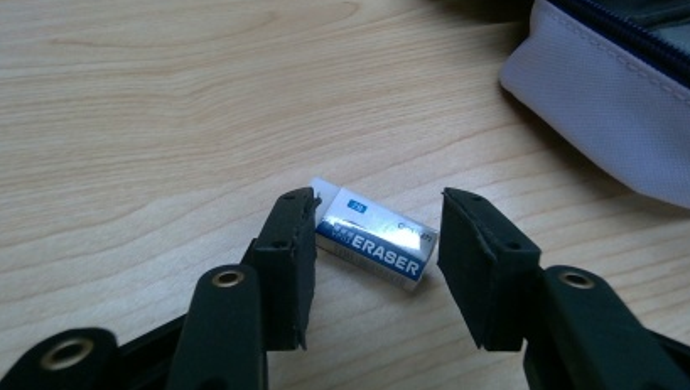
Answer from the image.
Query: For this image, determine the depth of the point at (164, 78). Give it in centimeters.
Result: 14.9
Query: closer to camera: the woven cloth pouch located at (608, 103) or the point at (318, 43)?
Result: woven cloth pouch located at (608, 103)
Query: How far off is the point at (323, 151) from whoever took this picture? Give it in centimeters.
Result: 13.5
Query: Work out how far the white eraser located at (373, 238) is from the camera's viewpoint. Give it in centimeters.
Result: 10.6
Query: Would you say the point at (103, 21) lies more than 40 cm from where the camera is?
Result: no
